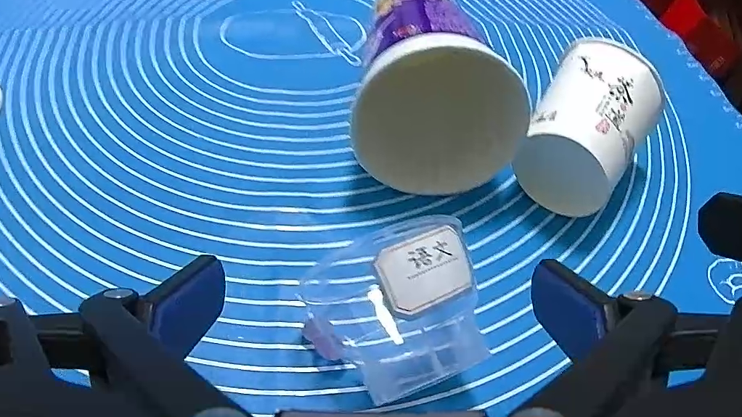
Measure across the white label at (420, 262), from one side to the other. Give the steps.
True size ≈ 2.2 cm
Edges: (411, 238), (437, 304)
Apparent size = √((437 - 411)² + (304 - 238)²) = 71 px
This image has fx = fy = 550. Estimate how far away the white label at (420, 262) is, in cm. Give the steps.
Distance from the camera = focal length × true size / apparent size = 550 × 2.2 / 71 = 17.0 cm
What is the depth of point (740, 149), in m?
0.329
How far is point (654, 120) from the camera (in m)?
0.263
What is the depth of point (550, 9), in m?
0.437
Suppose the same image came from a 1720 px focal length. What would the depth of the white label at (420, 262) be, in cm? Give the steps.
Distance from the camera = focal length × true size / apparent size = 1720 × 2.2 / 71 = 53.3 cm
